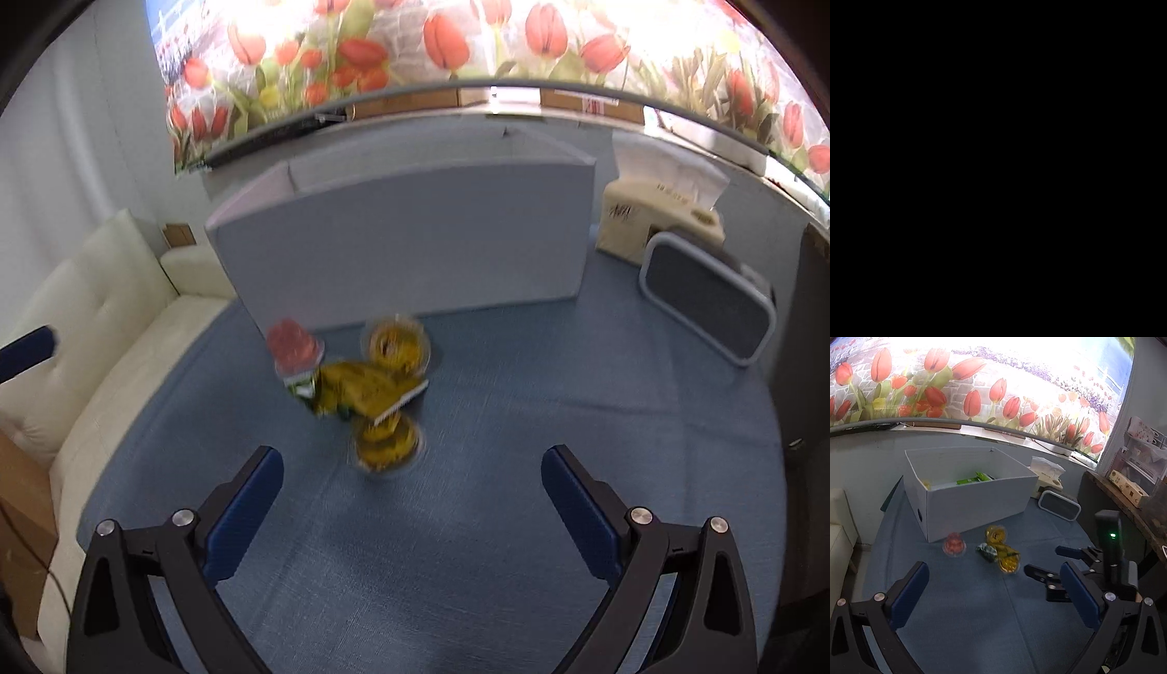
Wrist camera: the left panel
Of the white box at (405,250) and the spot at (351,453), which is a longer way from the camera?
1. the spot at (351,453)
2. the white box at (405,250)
2
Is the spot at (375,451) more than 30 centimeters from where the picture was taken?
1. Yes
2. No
2
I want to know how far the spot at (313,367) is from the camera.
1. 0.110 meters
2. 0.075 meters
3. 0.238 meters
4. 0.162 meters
3
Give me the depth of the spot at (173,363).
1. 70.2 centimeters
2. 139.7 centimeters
1
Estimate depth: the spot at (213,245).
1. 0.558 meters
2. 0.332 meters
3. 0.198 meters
3
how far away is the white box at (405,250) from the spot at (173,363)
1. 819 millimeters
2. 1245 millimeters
1
